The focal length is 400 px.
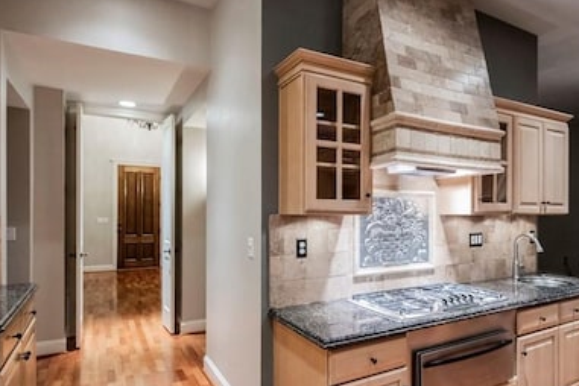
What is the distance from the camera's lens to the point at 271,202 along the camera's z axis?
2428mm

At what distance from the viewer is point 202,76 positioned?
3.64m

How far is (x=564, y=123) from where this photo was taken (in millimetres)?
3340

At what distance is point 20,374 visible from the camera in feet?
7.58

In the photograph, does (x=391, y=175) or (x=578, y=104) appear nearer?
(x=391, y=175)

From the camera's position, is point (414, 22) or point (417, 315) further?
point (414, 22)

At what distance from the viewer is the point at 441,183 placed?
3.02m

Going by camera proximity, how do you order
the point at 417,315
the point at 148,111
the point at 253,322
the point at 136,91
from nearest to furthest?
1. the point at 417,315
2. the point at 253,322
3. the point at 136,91
4. the point at 148,111

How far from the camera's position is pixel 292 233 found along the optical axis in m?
2.45

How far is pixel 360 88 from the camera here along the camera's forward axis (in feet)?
7.74

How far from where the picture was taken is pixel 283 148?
2407mm

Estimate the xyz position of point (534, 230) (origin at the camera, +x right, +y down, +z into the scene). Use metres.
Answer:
(2.31, 0.35, 3.55)

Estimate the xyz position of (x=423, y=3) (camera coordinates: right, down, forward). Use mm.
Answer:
(877, -1214, 2575)

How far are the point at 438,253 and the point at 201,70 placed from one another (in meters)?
2.43

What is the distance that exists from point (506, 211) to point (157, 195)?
8630 millimetres

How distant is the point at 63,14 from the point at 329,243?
2.44m

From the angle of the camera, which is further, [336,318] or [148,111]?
[148,111]

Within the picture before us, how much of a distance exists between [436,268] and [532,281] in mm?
901

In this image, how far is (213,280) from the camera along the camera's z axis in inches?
129

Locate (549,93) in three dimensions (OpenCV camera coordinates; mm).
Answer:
(3699, -1403, 5411)

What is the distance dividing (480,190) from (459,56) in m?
0.97

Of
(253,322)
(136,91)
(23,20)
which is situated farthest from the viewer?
(136,91)

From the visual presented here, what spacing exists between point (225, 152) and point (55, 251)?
2.38m
